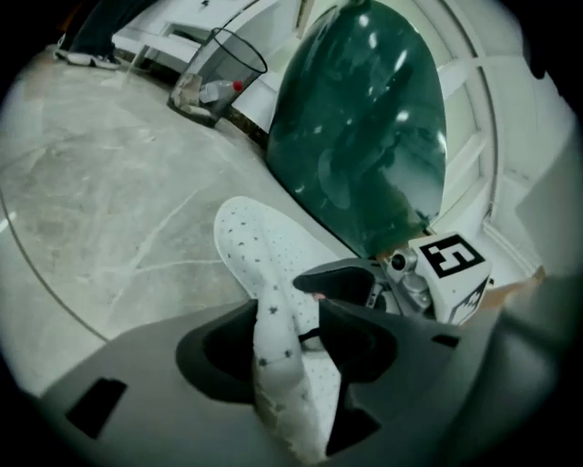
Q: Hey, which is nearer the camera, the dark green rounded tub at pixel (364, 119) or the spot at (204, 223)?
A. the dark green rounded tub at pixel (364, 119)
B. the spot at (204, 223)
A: B.
